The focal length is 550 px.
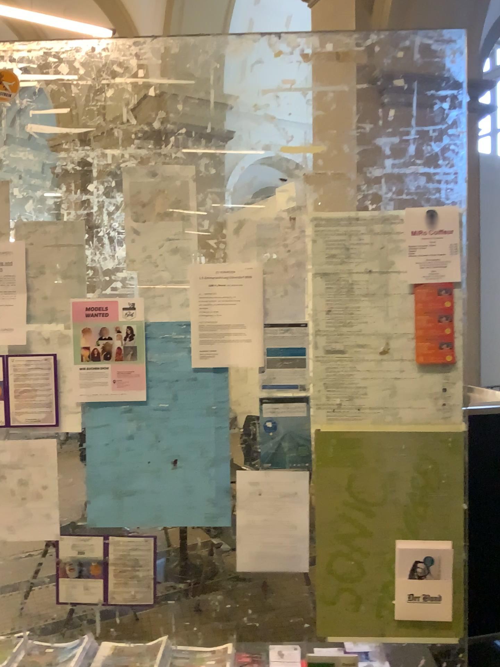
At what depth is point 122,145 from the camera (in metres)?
1.59

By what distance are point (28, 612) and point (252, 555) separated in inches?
70.2

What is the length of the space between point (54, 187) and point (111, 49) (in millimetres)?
425

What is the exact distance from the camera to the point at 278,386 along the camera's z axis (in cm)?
160

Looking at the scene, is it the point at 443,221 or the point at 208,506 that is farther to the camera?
the point at 208,506

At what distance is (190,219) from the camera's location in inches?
62.9

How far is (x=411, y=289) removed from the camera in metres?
1.57

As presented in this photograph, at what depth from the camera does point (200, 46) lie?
1.57m

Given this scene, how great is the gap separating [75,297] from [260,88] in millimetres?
806

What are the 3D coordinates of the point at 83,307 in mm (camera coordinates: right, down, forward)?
(-480, -74, 1587)

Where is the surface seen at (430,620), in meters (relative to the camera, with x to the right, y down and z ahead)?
(0.51, 0.82, 1.58)

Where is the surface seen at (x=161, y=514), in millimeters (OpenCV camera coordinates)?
(-261, 531, 1633)

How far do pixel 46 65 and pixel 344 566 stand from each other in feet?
5.53

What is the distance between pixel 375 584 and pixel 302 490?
1.14 feet

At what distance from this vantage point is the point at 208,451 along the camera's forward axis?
163cm

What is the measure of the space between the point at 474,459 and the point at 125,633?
1644 mm

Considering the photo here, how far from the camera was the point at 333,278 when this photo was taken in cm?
159

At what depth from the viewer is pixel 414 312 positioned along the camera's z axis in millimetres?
1571

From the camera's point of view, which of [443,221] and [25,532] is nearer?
[443,221]

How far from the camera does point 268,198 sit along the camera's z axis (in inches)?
62.6
